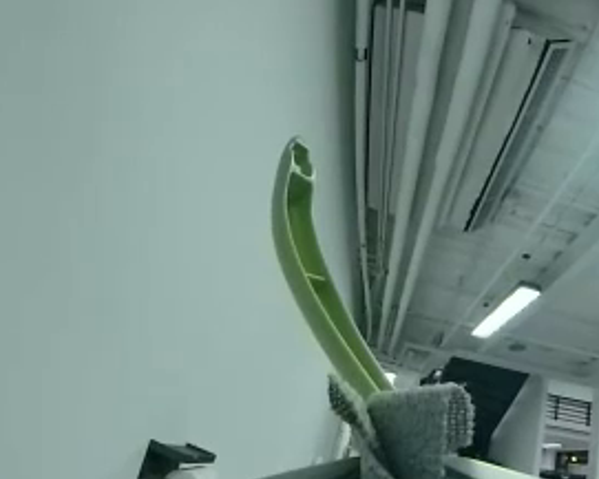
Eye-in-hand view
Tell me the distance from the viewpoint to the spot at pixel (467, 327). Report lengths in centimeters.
344.4 centimeters
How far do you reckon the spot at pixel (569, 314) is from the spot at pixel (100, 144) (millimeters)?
3679 millimeters
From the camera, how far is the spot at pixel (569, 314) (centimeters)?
254.7 centimeters
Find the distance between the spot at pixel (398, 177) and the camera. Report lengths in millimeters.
1817 millimeters
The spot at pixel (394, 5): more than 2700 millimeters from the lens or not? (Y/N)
N
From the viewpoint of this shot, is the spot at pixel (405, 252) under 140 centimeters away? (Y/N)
N
